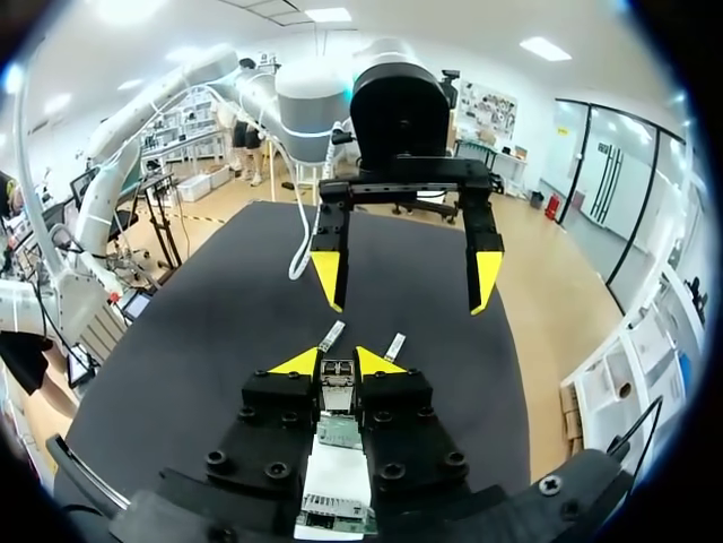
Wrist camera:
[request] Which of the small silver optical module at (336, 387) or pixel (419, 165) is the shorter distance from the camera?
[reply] The small silver optical module at (336, 387)
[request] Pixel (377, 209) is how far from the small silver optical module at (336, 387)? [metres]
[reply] 2.38 m
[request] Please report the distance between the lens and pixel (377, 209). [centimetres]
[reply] 238 cm
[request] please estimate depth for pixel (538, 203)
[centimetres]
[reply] 311 cm
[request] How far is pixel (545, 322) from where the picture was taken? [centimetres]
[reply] 125 cm
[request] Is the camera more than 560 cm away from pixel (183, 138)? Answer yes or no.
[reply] No
